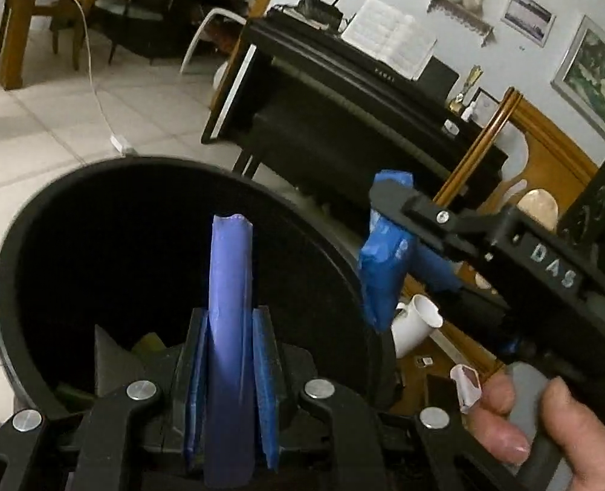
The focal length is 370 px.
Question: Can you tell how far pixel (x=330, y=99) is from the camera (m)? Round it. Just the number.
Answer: 1.9

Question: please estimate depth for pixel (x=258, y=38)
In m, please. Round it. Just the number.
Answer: 1.6

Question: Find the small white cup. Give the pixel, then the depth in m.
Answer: (x=418, y=317), 0.7 m

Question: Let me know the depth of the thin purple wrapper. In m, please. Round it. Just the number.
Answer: 0.1

